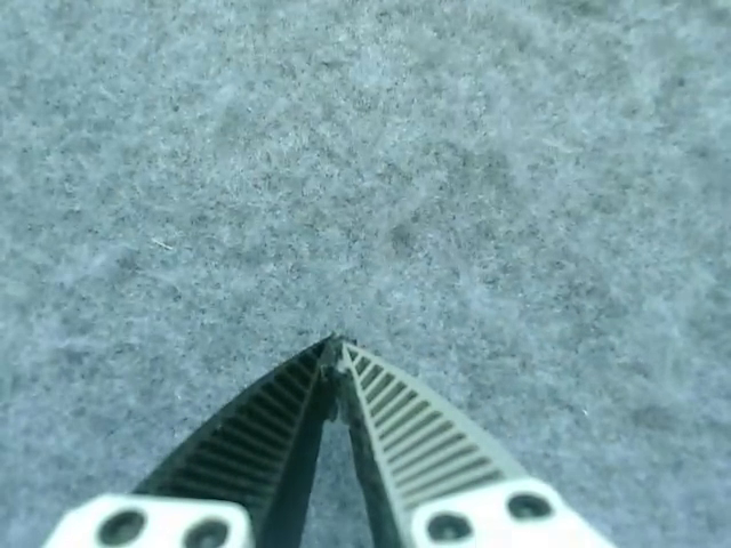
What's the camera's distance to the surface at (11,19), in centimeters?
15.6 centimeters from the camera.
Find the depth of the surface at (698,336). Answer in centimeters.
It's roughly 13.5 centimeters from the lens.
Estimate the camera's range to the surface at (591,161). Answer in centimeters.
That's 14.1 centimeters.
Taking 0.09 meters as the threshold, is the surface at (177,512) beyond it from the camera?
No
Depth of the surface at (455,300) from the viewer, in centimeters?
Roughly 13.9 centimeters from the viewpoint.
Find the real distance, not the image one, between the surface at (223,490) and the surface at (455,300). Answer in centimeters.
Somewhere around 7.8 centimeters.
